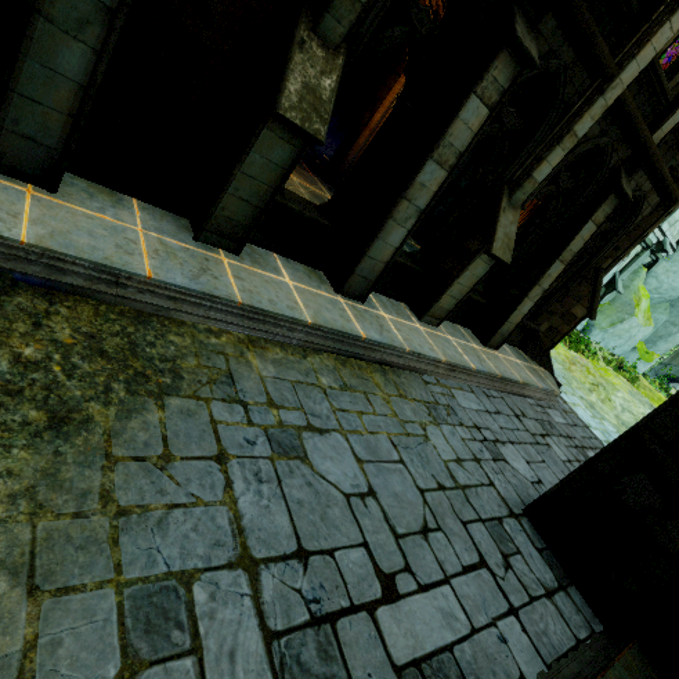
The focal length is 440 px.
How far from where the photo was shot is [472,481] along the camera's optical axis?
6.29 meters

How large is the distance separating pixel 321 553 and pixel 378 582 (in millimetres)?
607

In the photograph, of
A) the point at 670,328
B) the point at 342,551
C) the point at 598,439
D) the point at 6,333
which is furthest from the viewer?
the point at 670,328

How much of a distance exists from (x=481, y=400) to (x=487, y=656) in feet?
17.3

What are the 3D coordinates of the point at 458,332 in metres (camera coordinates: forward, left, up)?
(10.47, -2.82, 0.18)

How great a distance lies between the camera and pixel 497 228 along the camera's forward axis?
8247mm

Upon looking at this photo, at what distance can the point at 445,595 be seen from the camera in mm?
4389

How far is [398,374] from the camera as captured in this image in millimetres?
7447

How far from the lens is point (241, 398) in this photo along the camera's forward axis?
4.63 m

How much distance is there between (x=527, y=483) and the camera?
24.2ft

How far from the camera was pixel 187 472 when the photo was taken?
3620 millimetres

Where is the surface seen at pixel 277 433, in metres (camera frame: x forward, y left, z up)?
(4.60, 0.64, -0.95)

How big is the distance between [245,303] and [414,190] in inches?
133

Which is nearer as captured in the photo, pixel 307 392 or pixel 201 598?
pixel 201 598

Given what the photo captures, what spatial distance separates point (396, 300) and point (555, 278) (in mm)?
4246

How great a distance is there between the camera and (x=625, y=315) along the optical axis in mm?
20589

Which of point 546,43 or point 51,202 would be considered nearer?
point 51,202

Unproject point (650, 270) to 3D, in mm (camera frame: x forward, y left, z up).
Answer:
(21202, -15137, 3397)

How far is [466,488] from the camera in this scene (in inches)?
239

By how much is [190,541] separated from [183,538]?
2.1 inches

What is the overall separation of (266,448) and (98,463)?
1504 mm

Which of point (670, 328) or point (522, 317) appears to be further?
point (670, 328)

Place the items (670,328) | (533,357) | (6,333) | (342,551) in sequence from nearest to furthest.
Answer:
1. (6,333)
2. (342,551)
3. (533,357)
4. (670,328)
